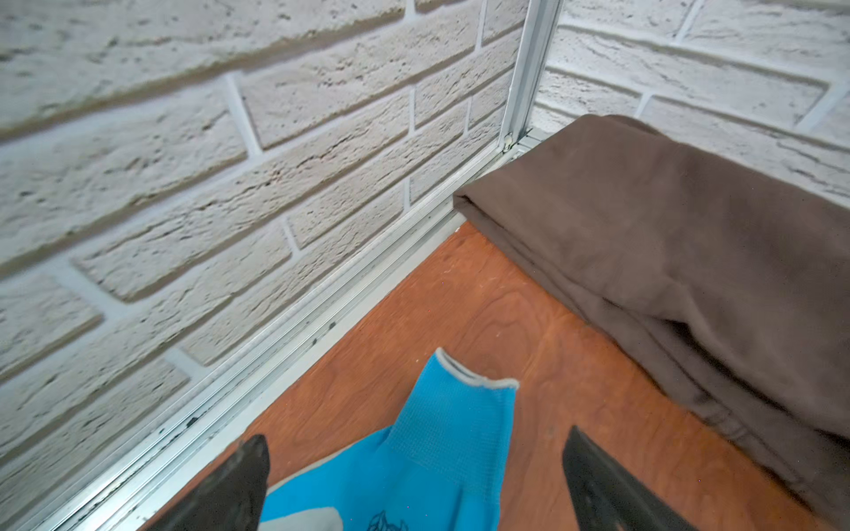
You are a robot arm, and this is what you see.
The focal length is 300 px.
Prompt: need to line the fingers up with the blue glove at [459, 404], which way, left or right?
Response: right

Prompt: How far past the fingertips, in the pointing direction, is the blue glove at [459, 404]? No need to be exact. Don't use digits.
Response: seventy-seven millimetres

